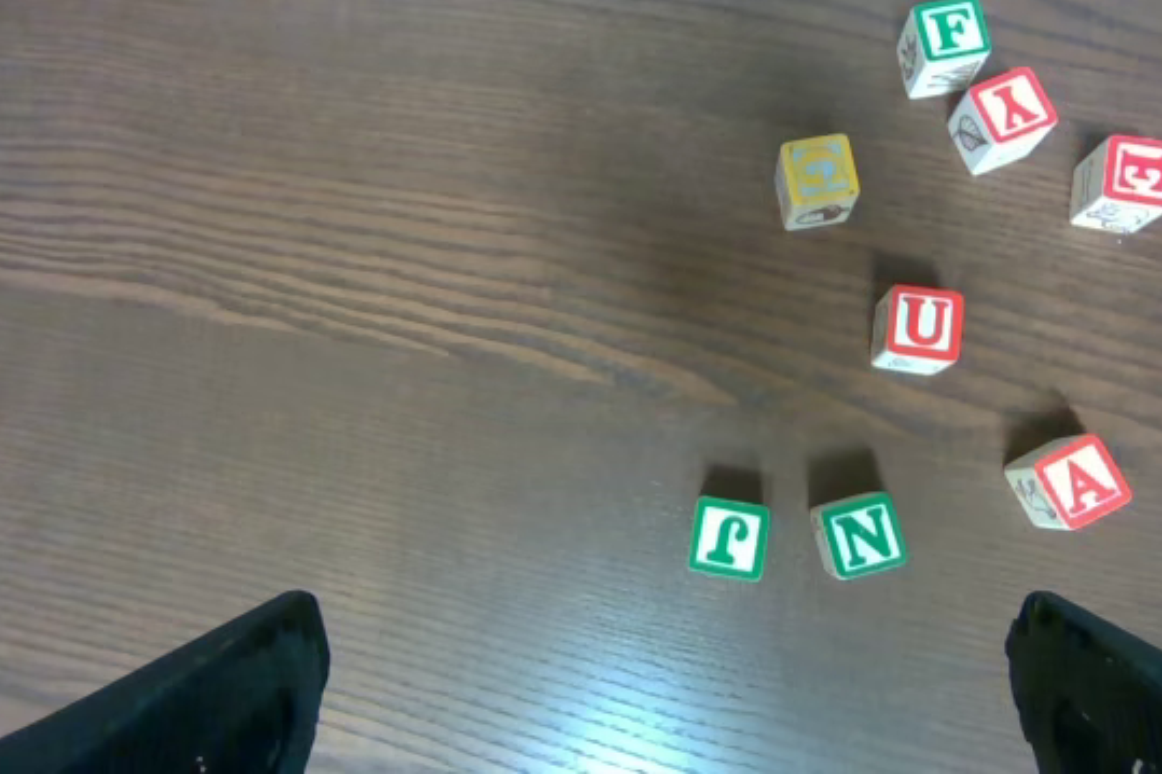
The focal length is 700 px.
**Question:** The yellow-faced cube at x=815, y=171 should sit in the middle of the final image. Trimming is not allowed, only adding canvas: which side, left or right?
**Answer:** right

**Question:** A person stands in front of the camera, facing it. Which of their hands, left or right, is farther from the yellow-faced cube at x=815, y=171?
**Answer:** right

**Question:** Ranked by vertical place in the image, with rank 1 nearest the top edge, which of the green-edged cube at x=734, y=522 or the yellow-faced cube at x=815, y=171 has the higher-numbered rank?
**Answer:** the green-edged cube

